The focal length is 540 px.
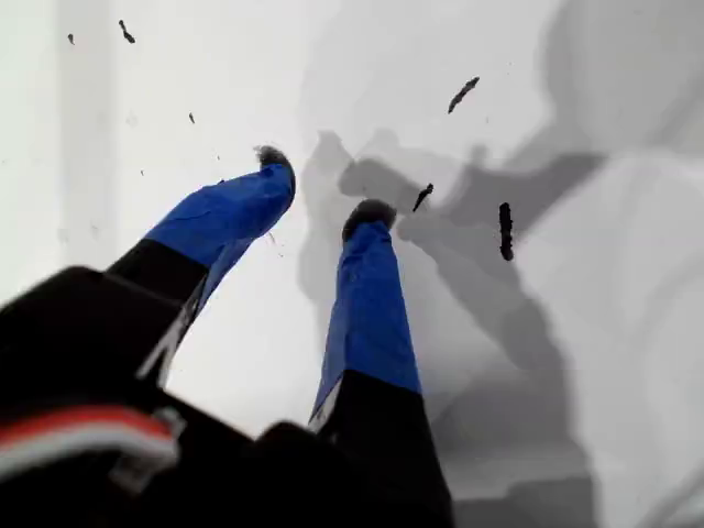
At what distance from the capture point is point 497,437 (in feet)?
0.590

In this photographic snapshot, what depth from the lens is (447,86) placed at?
15.5 cm

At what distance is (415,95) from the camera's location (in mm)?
160

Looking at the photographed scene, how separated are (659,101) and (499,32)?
0.044m

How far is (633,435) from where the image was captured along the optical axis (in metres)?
0.159

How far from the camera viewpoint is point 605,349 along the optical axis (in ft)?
0.512

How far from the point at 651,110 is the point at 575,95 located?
18 mm

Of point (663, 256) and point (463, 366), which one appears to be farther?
point (463, 366)

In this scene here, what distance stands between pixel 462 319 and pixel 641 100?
0.079 metres

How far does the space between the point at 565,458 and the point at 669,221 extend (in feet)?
0.261

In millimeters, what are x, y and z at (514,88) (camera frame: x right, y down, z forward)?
(45, -48, 148)

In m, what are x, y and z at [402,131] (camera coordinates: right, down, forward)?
(0.016, -0.041, 0.165)

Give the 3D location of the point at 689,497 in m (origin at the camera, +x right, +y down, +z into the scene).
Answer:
(0.098, 0.067, 0.156)

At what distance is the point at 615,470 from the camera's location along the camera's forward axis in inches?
6.47

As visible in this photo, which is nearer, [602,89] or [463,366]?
[602,89]

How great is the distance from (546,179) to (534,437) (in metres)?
0.082

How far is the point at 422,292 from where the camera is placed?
0.584 feet

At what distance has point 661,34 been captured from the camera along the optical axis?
13.0cm

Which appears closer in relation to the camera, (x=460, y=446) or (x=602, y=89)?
(x=602, y=89)

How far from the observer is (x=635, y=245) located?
145 millimetres
